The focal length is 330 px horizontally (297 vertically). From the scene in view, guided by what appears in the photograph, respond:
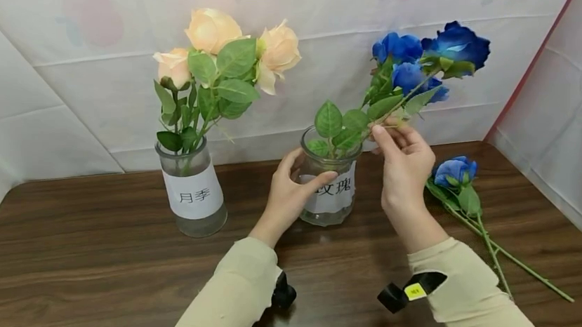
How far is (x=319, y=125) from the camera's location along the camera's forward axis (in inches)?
19.03

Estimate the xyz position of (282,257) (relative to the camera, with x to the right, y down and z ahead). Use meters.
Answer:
(-0.013, 0.167, 0.543)

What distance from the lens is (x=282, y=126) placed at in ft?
2.111

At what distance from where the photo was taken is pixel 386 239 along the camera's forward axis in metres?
0.565

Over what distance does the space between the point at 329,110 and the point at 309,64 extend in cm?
11.8

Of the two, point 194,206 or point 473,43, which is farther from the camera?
point 194,206

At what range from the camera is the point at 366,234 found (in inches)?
22.42

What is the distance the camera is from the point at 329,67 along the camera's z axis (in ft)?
1.774

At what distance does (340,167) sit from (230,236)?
0.237m

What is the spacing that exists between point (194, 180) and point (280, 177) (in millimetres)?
125

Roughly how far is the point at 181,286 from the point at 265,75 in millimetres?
362

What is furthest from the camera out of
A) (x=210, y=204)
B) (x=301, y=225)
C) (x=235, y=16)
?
(x=301, y=225)

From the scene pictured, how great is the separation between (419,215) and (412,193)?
0.093ft

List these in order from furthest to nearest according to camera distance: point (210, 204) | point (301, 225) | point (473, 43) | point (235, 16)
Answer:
point (301, 225) → point (210, 204) → point (235, 16) → point (473, 43)

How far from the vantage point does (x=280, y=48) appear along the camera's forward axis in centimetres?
39.1

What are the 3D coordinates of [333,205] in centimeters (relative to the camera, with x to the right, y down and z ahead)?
(6.6, 7.3, 52.7)

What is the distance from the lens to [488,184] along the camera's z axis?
67.4cm

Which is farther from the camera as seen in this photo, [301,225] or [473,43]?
[301,225]

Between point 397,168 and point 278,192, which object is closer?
point 397,168

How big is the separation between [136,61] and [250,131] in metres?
0.239

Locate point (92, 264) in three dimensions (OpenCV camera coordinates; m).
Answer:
(-0.310, 0.174, 0.518)

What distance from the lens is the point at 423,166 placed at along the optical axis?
15.68 inches

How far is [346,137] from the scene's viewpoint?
49.0cm
